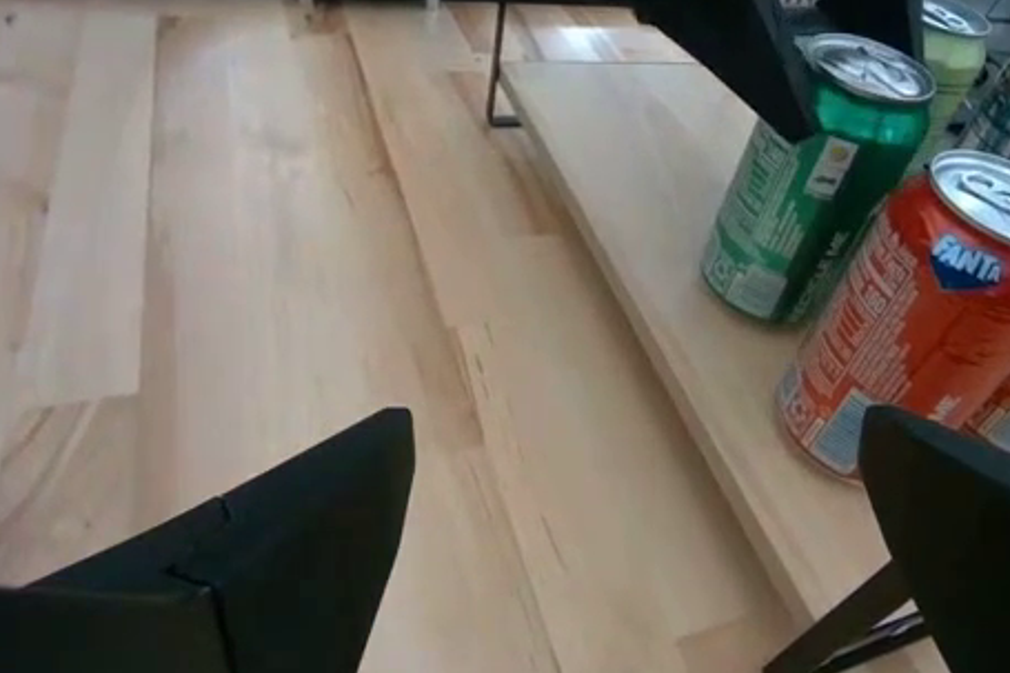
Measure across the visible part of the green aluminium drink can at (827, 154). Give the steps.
True size ~ 12.7 cm
Edges: (748, 314), (882, 45)
Size in the image = sqrt((882 - 748)**2 + (314 - 45)**2) = 301 px
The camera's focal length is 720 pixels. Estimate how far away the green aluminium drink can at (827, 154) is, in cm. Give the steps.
Distance from the camera = focal length * true size / size in the image = 720 * 12.7 / 301 = 30.4 cm
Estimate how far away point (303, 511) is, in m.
0.07
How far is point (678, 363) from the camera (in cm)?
32.4
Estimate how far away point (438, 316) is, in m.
0.38
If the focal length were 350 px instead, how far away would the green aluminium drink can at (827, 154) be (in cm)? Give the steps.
Distance from the camera = focal length * true size / size in the image = 350 * 12.7 / 301 = 14.8 cm
